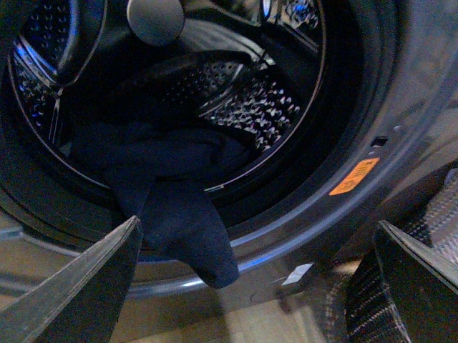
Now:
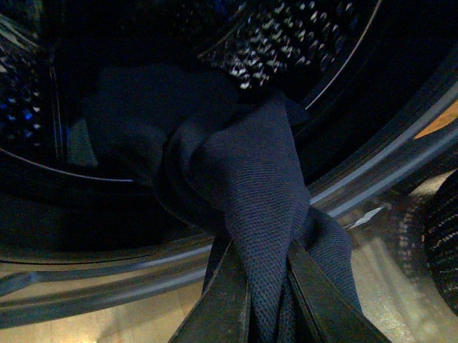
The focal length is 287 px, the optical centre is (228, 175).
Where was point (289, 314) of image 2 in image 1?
on the gripper
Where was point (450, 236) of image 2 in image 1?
[365, 305]
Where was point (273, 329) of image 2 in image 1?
on the gripper
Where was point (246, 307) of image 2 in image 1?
on the gripper
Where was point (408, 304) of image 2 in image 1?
out of view
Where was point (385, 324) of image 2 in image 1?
out of view
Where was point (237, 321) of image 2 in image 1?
on the gripper
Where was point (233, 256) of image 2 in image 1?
on the gripper
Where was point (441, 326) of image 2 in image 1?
out of view
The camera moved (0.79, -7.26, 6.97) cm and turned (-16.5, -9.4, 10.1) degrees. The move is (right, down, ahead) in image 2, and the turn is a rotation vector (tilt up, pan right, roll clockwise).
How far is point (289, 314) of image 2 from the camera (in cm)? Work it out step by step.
Match in image 1: it moves with the camera, so can't triangulate
Estimated depth ≈ 6.9 cm
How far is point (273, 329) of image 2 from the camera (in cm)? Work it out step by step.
Match in image 1: it moves with the camera, so can't triangulate
Estimated depth ≈ 6.6 cm
